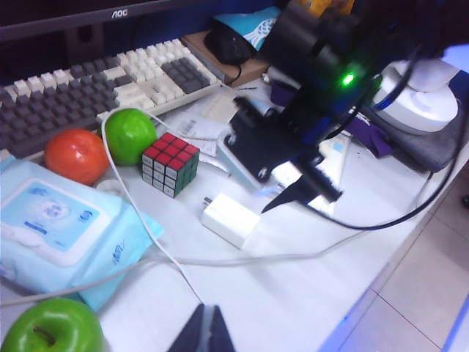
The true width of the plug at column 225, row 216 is 7.0 centimeters.
